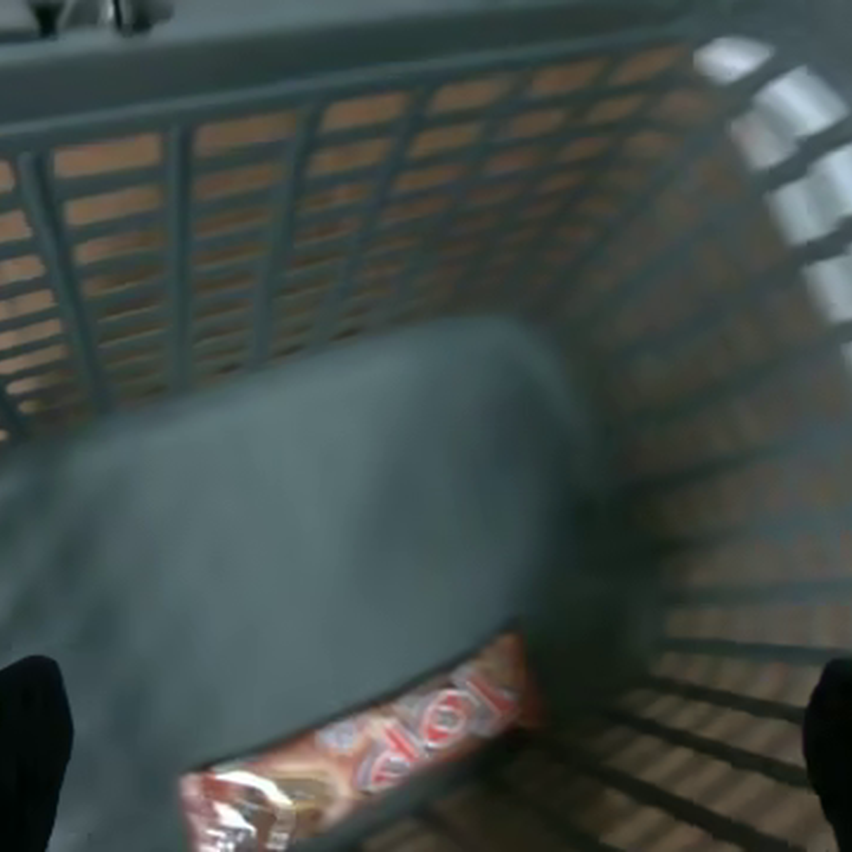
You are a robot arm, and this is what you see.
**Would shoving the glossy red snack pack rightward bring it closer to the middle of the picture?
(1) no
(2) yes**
(2) yes

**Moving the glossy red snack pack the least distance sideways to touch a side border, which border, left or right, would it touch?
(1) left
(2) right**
(1) left

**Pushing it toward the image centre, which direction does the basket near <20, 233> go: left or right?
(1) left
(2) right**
(2) right

